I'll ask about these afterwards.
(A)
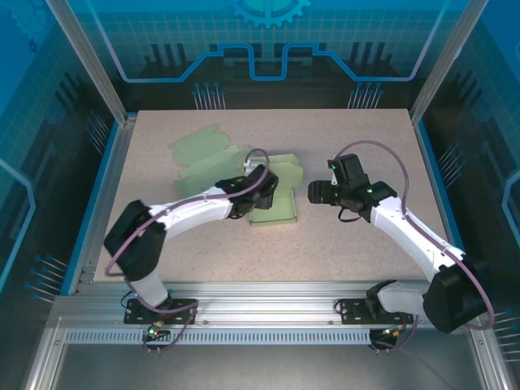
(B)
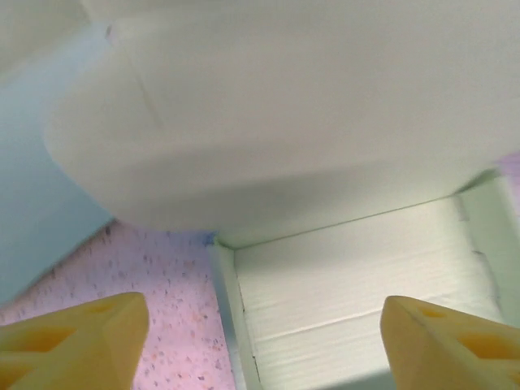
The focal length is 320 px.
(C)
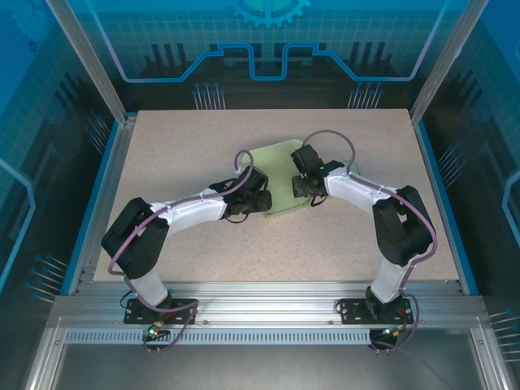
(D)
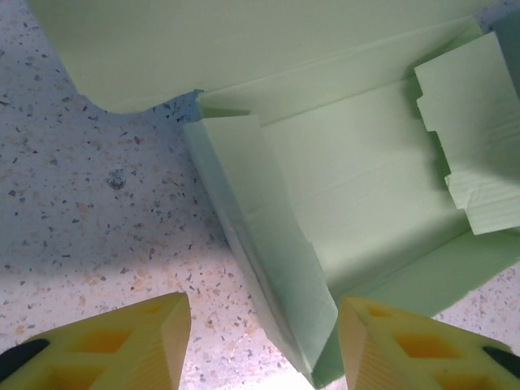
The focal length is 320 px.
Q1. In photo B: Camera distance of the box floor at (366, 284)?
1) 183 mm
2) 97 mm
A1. 1

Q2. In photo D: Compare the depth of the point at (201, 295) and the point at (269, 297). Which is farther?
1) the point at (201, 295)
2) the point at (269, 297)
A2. 1

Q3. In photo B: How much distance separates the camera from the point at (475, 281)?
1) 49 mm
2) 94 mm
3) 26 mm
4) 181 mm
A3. 4

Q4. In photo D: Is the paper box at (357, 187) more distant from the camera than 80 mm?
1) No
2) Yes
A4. 2

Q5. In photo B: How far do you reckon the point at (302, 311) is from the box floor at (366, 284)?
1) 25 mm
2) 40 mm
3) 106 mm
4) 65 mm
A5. 2

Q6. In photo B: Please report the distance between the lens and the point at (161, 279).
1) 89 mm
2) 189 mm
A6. 2

